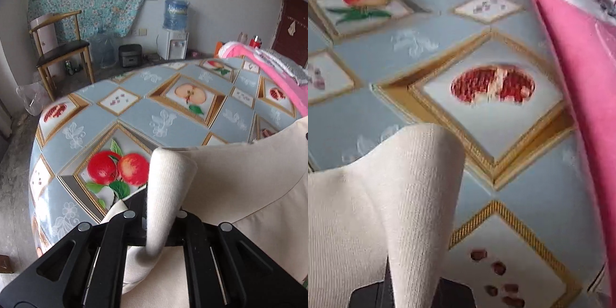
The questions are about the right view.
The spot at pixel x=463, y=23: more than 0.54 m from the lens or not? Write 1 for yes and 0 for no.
0
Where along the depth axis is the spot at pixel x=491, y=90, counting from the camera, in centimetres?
Its depth is about 24.8 cm.
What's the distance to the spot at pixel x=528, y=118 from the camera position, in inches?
The spot at pixel x=528, y=118 sits about 8.9 in away.
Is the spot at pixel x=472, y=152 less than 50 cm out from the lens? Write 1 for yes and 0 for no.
1
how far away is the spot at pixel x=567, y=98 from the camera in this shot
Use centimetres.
Close to 26.2 cm.
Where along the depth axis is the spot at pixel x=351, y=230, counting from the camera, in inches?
It's roughly 5.6 in from the lens.
